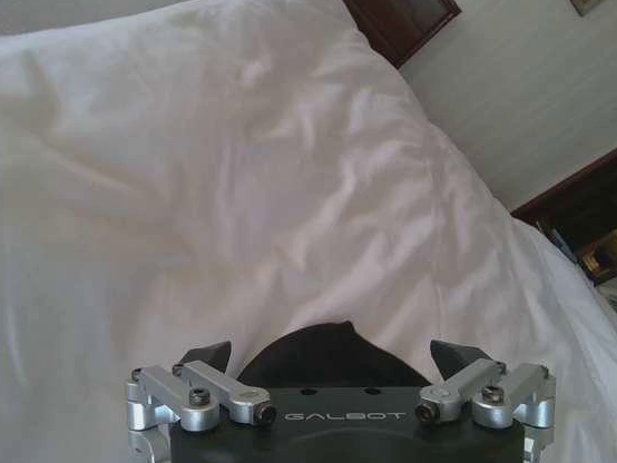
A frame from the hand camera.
depth offset point (537, 145) relative to the bed at (229, 177): 285.9 cm.
farther from camera (the black cloth at (309, 364) vs point (607, 141)): Point (607, 141).
point (16, 25)/point (427, 2) farther from lens: Point (427, 2).
point (437, 228) distance to camera: 71.8 cm.
Euclidean distance the bed at (229, 177) to the black cloth at (309, 364): 17.5 cm.
camera range to point (567, 117): 312.2 cm.
camera depth of point (39, 377): 18.8 cm.
3D distance between point (537, 145) and point (39, 377): 362.0 cm.
